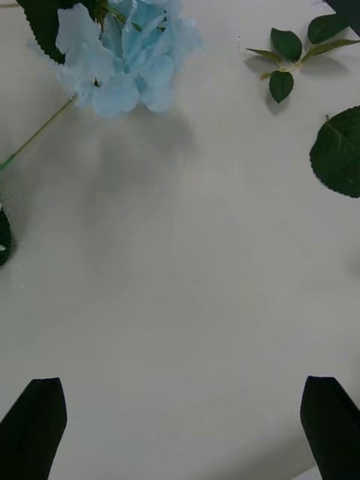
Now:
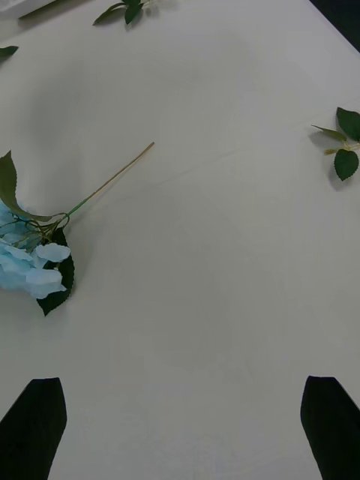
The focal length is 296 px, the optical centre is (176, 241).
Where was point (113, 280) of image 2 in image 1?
[55, 234]
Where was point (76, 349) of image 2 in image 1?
[24, 308]
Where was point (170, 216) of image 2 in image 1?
[108, 160]
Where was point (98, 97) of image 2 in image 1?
[18, 41]
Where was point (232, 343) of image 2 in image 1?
[181, 279]
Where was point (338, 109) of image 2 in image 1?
[272, 30]
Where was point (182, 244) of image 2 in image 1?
[123, 188]
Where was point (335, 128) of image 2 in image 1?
[270, 50]
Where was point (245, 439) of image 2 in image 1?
[200, 367]
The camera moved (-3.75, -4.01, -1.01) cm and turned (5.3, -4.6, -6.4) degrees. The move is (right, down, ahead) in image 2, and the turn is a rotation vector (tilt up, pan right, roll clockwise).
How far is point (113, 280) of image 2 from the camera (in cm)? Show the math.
In image 1: (55, 234)
Lens distortion: small
With the camera's turn undone = (55, 234) rotated by (-5.3, 4.6, 6.4) degrees = (82, 249)
Parallax in x = 82 - 113 = -31 px
Pixels from centre = 82 - 176 = -94 px
Depth = (focal length * move right - pixels from centre * move ahead) / parallax = (296 * (-3.75) - (-94) * (-1.01)) / (-31) = (-1110 - 94.94) / (-31) = -1204.94 / (-31) = 38.9 cm
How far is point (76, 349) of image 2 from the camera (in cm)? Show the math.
In image 1: (24, 308)
Lens distortion: small
With the camera's turn undone = (24, 308) rotated by (-5.3, 4.6, 6.4) degrees = (42, 318)
Parallax in x = 42 - 76 = -34 px
Pixels from centre = 42 - 176 = -134 px
Depth = (focal length * move right - pixels from centre * move ahead) / parallax = (296 * (-3.75) - (-134) * (-1.01)) / (-34) = (-1110 - 135.34) / (-34) = -1245.34 / (-34) = 36.6 cm
